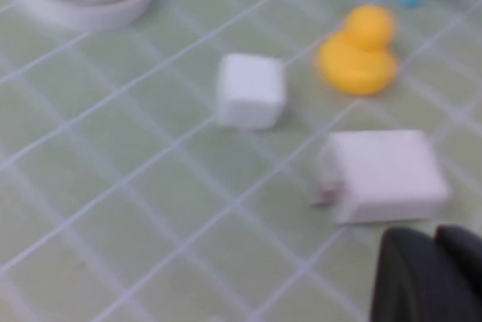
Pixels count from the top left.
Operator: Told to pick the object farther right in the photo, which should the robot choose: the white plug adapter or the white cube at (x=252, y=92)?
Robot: The white plug adapter
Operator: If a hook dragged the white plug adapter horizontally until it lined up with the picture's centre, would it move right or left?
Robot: Left
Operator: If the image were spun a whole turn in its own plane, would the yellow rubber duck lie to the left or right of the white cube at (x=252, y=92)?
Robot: Right
